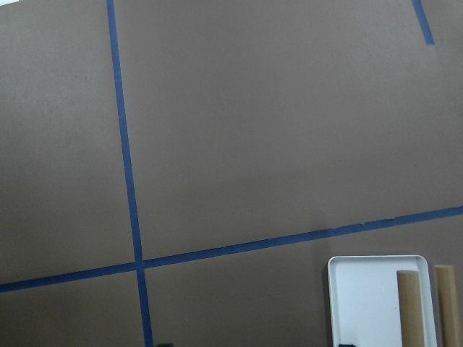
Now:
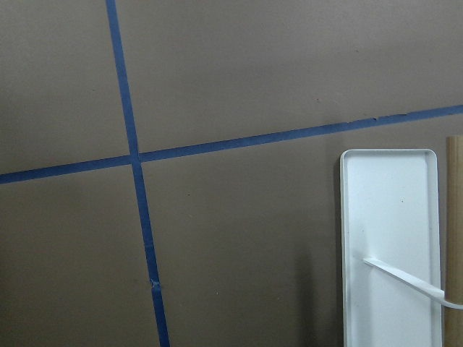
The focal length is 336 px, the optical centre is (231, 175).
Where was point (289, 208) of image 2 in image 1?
[279, 313]
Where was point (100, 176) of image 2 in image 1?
[109, 281]
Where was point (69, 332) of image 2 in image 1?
out of view
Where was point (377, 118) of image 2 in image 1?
[364, 223]
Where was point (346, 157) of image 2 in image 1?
[333, 264]
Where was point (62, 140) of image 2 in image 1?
[80, 250]
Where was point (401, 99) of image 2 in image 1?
[387, 204]
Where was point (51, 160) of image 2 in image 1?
[70, 267]
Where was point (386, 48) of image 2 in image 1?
[369, 156]
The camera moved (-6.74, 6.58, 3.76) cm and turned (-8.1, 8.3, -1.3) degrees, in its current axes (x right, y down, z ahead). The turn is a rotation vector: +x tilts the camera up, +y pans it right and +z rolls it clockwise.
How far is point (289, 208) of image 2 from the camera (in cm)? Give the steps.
Match in image 1: (279, 313)
Lens distortion: small
Corrected for the turn = (279, 313) rotated by (8.1, -8.3, 1.3) degrees = (226, 260)
Shift in x = 226 - 289 = -63 px
Pixels from centre = 226 - 231 = -5 px
Depth = (focal length * move right - pixels from centre * move ahead) / shift = (336 * (-6.74) - (-5) * 3.76) / (-63) = (-2264.64 - (-18.8)) / (-63) = -2245.84 / (-63) = 35.6 cm
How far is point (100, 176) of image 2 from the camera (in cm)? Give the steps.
Match in image 1: (109, 281)
Lens distortion: small
Corrected for the turn = (109, 281) rotated by (8.1, -8.3, 1.3) degrees = (54, 232)
Shift in y = 232 - 176 = 56 px
Pixels from centre = 232 - 175 = 57 px
Depth = (focal length * move down - pixels from centre * move ahead) / shift = (336 * 6.58 - 57 * 3.76) / 56 = (2210.88 - 214.32) / 56 = 1996.56 / 56 = 35.7 cm
